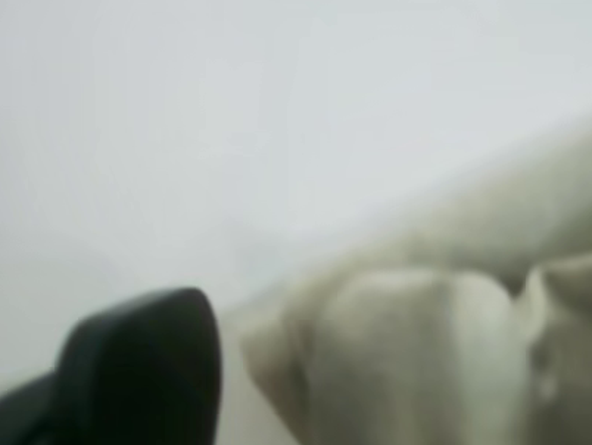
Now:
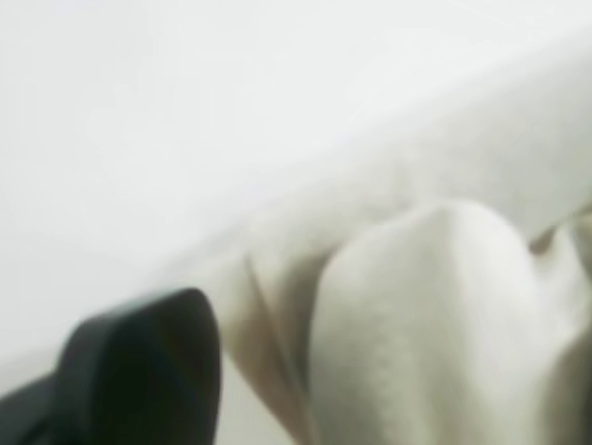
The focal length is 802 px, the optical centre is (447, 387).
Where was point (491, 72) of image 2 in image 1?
[490, 151]
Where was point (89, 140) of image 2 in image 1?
[143, 207]
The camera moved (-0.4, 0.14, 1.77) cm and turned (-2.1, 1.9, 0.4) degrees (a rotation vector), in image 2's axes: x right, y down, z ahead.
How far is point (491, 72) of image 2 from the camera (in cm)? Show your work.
Same point in image 1: (490, 151)
Lens distortion: small
Corrected for the turn = (490, 151) rotated by (2.1, -1.9, -0.4) degrees = (462, 119)
Disparity in y = 119 − 72 = 47 px
Pixels from centre = 119 − 387 = -268 px
Depth = (focal length × move down − pixels from centre × move ahead) ÷ disparity = (802 × 0.14 − (-268) × 1.77) ÷ 47 = (112.28 − (-474.36)) ÷ 47 = 586.64 ÷ 47 = 12.5 cm
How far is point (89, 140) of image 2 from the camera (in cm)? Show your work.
Same point in image 1: (143, 207)
Lens distortion: small
Corrected for the turn = (143, 207) rotated by (2.1, -1.9, -0.4) degrees = (108, 175)
Disparity in y = 175 − 140 = 35 px
Pixels from centre = 175 − 387 = -212 px
Depth = (focal length × move down − pixels from centre × move ahead) ÷ disparity = (802 × 0.14 − (-212) × 1.77) ÷ 35 = (112.28 − (-375.24)) ÷ 35 = 487.52 ÷ 35 = 13.9 cm
